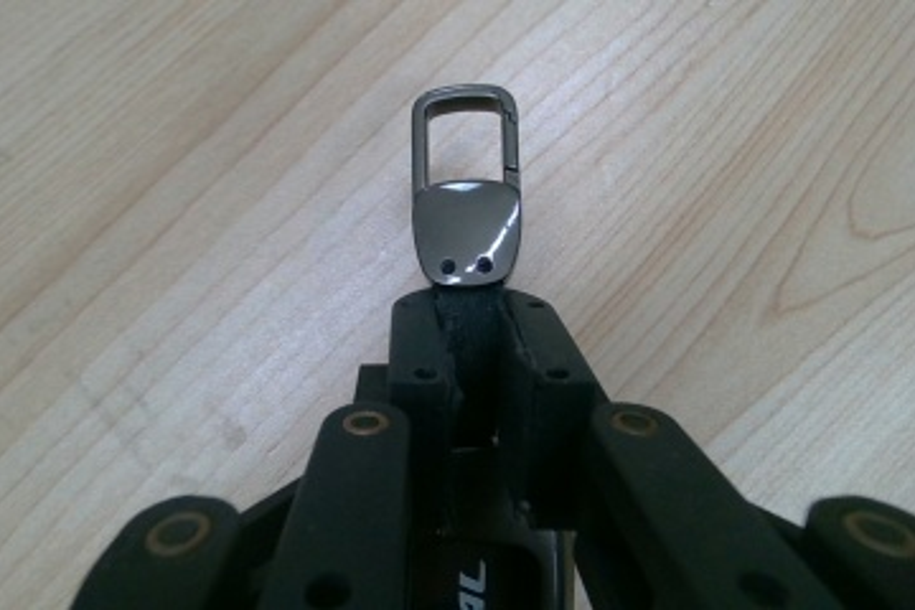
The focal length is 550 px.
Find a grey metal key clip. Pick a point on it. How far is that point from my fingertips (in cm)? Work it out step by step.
Where the fingertips would meet: pixel (459, 341), depth ≈ 11.4 cm
Grey metal key clip: pixel (466, 209), depth ≈ 9.5 cm
Forward = object depth − fingertip depth = 9.5 − 11.4 = -1.9 cm
Right of the fingertips ≈ 0.0 cm
Down from the fingertips ≈ -2.4 cm
Distance = √(forward² + right² + down²) = √((-1.9)² + 0.0² + (-2.4)²) = 3.1 cm
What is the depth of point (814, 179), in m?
0.136
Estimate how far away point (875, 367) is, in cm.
13.1
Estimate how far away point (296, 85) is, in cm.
14.0
